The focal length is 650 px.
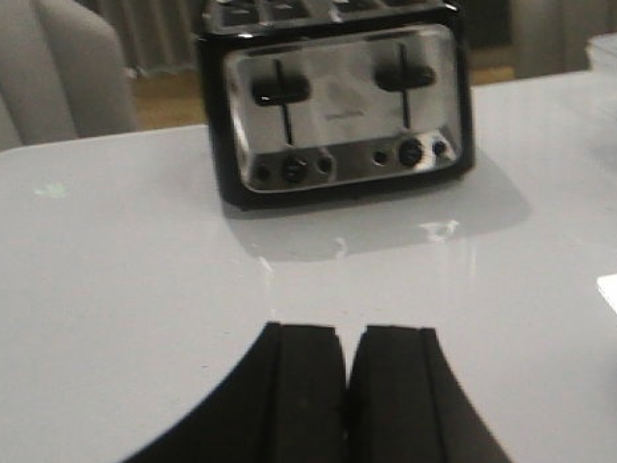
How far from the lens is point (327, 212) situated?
0.644 meters

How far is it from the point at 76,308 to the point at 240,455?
50.2cm

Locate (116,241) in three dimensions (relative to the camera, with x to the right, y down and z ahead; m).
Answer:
(-0.182, 0.009, 0.640)

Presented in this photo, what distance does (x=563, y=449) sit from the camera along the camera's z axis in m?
0.361

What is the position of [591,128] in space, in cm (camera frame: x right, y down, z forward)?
(32.9, -12.0, 74.8)

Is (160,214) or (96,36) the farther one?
(96,36)

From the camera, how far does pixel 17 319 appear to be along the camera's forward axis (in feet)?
1.783

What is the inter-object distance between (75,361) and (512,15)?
4.686 feet

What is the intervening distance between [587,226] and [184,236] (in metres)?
0.370

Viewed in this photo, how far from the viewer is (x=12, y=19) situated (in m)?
1.457

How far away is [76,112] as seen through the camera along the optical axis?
62.10 inches

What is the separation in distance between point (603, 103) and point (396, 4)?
1.107ft

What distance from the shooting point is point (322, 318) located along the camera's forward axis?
495mm

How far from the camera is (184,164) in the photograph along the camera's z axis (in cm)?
78.9

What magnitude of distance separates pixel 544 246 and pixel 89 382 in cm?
36.9

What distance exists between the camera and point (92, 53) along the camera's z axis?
152.8 centimetres

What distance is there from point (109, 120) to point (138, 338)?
1.196 meters

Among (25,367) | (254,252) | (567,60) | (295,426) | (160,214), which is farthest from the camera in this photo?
(567,60)

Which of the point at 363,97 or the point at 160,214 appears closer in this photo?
the point at 363,97

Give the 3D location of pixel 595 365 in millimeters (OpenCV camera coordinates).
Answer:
(185, 86, 415)

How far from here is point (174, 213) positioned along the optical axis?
680 millimetres

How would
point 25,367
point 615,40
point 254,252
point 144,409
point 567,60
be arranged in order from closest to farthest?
1. point 144,409
2. point 25,367
3. point 254,252
4. point 615,40
5. point 567,60

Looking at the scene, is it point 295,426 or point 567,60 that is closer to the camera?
point 295,426
